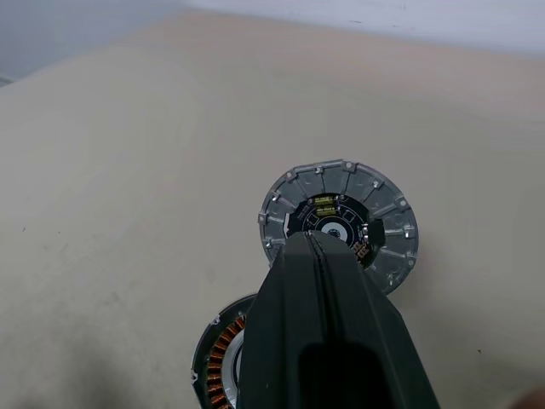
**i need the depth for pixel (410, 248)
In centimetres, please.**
12.5 cm.

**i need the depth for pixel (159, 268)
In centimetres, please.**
20.1 cm.

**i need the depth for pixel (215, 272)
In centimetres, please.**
19.5 cm.

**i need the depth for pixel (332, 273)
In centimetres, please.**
7.1 cm.

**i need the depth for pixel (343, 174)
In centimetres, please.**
13.1 cm.

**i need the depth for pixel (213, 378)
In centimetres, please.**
13.4 cm.

